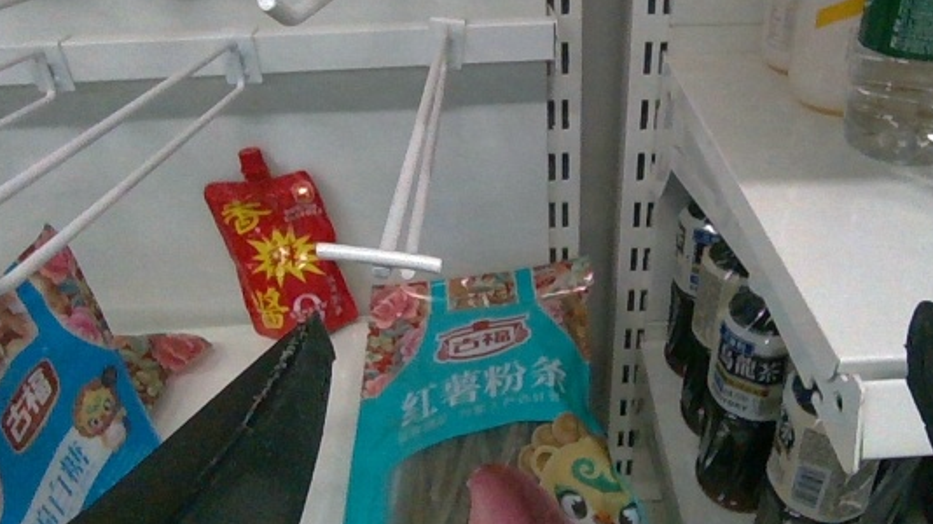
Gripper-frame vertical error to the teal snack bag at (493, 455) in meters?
down: 0.309
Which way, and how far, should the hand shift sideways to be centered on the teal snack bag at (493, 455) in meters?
left: 0.047
